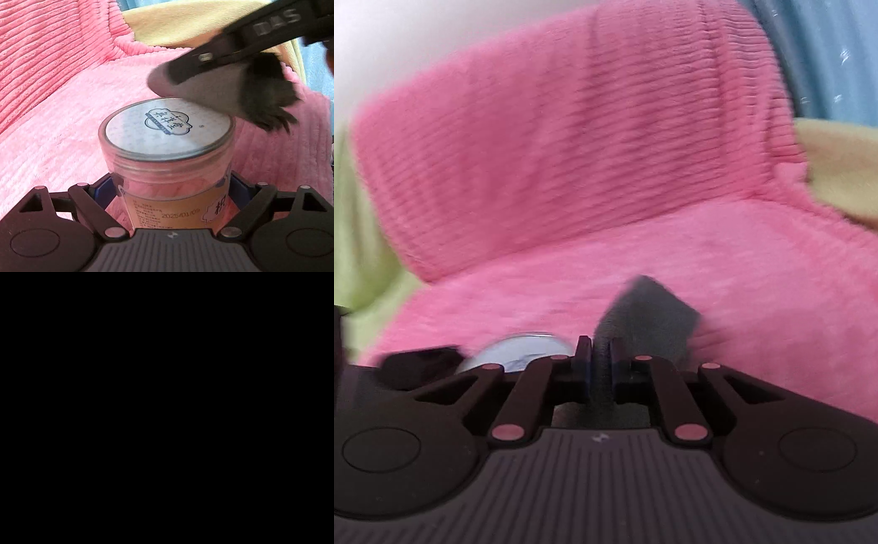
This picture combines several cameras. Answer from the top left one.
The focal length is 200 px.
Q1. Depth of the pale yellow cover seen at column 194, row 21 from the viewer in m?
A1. Estimated at 0.471 metres.

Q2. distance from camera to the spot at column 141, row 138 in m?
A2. The spot at column 141, row 138 sits about 0.100 metres away.

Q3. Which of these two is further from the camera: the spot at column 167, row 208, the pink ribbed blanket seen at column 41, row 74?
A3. The pink ribbed blanket seen at column 41, row 74 is the more distant one.

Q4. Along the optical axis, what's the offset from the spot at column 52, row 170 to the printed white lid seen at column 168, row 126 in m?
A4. Estimated -0.108 metres.

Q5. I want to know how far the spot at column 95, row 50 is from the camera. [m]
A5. About 0.492 metres.

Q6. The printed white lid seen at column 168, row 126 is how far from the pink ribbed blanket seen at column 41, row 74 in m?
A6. I get 0.415 metres.

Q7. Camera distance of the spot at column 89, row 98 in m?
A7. Its depth is about 0.358 metres.

